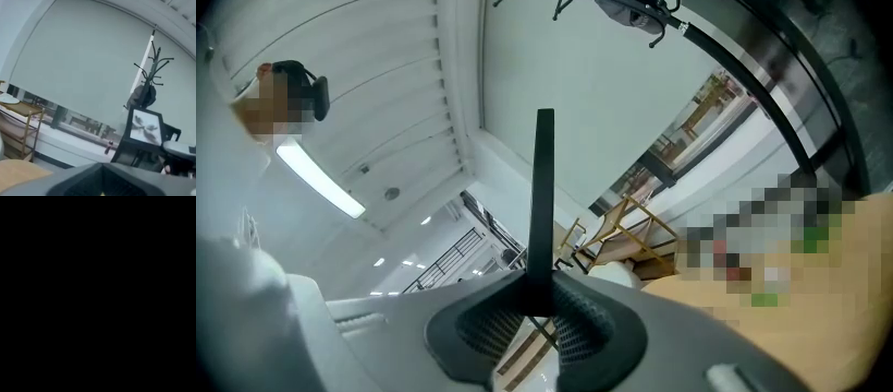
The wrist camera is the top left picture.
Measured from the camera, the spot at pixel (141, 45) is 1.510 m away.
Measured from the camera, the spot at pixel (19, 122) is 1.003 m away.
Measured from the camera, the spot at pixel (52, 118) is 1.513 m away.
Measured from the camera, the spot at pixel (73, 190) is 0.060 m away.
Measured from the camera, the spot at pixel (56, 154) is 1.146 m away.
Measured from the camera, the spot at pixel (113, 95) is 1.441 m away.
